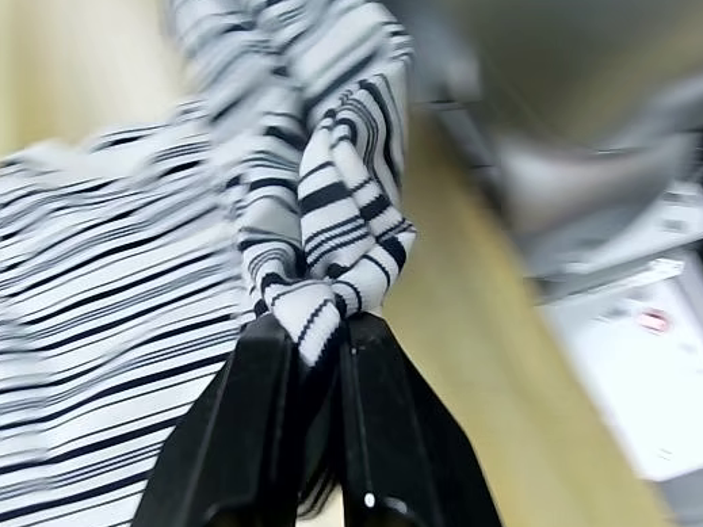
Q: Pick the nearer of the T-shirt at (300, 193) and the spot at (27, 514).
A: The T-shirt at (300, 193)
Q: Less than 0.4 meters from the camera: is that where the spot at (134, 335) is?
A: Yep
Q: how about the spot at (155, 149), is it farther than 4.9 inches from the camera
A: Yep
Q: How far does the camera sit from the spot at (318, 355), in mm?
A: 69 millimeters
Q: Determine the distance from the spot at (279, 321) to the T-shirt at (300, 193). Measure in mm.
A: 42 millimeters
